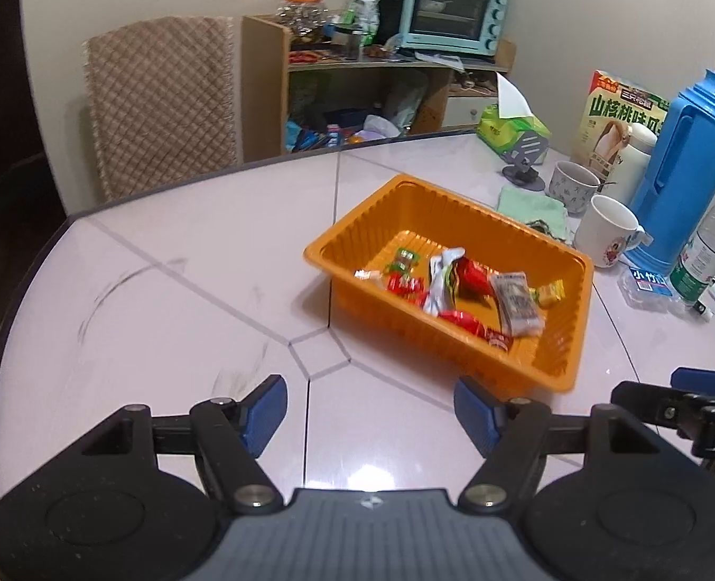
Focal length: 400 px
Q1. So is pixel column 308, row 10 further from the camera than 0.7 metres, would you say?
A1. Yes.

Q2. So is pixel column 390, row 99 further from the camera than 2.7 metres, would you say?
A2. No.

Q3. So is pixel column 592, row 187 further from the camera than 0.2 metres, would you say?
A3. Yes.

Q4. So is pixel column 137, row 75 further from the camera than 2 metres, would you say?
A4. No.

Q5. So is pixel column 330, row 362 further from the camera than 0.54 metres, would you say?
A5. No.

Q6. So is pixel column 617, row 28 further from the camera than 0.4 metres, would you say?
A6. Yes.

